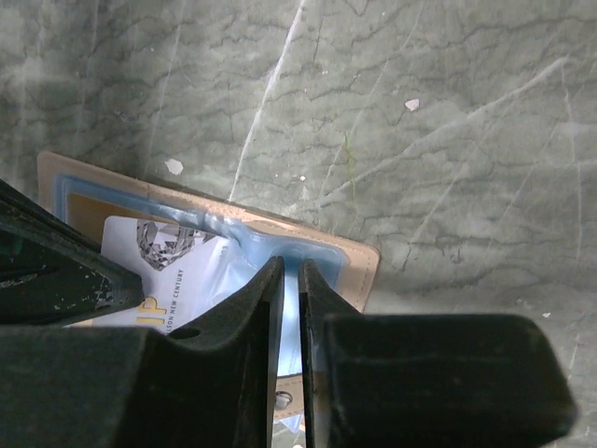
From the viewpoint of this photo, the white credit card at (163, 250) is 156 millimetres away.
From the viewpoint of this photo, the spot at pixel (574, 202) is 125 millimetres away.
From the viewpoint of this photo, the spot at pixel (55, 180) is 171 millimetres away.
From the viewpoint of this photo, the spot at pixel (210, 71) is 138 millimetres away.
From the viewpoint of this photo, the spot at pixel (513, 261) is 136 millimetres away.
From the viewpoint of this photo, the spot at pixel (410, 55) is 121 millimetres away.
